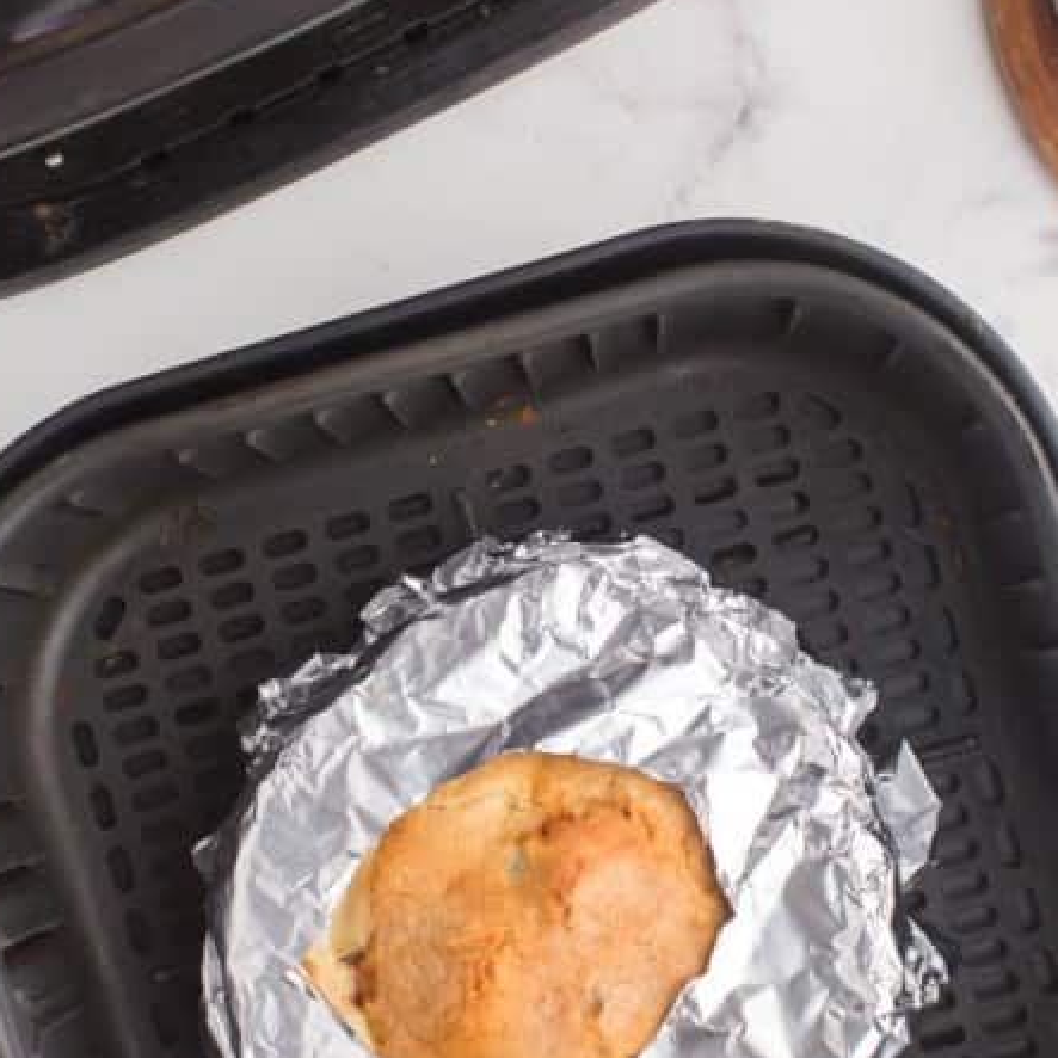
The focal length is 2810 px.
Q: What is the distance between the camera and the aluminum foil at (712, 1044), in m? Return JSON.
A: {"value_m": 0.558}
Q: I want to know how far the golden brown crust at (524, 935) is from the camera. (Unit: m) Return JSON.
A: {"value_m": 0.554}
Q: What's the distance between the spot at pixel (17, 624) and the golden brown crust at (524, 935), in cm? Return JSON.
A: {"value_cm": 12.7}
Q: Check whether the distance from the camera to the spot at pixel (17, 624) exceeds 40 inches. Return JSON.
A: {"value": false}
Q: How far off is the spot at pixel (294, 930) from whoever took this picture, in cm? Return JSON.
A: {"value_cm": 56.1}
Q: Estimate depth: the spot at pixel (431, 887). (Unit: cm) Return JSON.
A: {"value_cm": 56.0}
